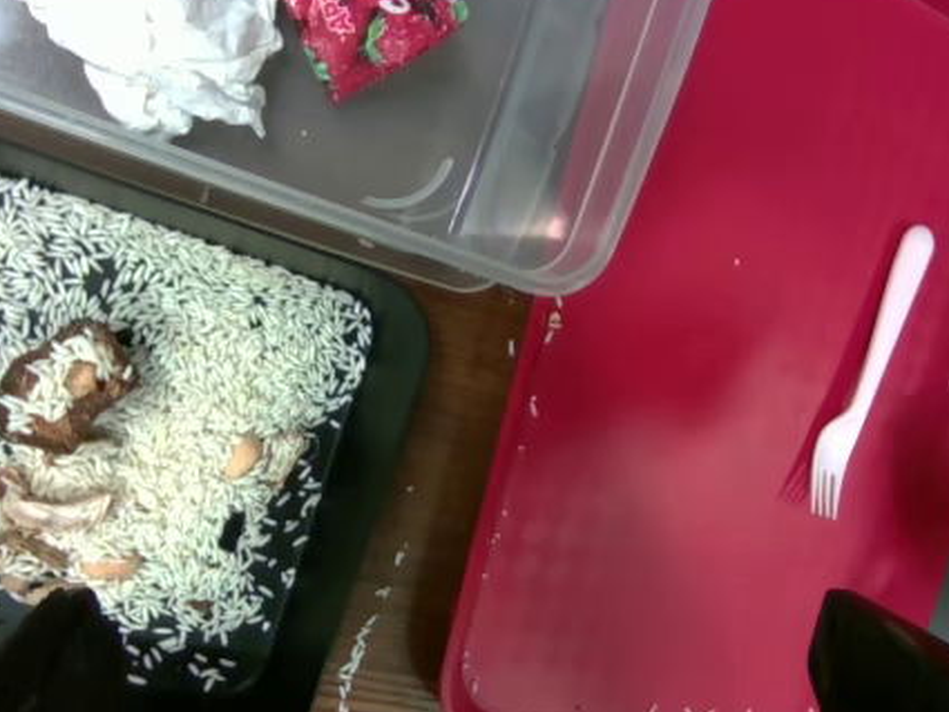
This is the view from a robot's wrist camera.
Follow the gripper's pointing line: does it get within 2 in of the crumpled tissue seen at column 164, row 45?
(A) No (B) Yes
(A) No
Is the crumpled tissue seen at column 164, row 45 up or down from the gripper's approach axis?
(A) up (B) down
(A) up
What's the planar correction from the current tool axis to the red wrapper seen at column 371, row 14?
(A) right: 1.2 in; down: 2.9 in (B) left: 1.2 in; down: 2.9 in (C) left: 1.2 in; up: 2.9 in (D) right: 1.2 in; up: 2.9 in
(C) left: 1.2 in; up: 2.9 in
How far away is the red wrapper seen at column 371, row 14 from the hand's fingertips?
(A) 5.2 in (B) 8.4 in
(B) 8.4 in
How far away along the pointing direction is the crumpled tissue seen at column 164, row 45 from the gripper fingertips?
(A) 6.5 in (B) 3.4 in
(A) 6.5 in
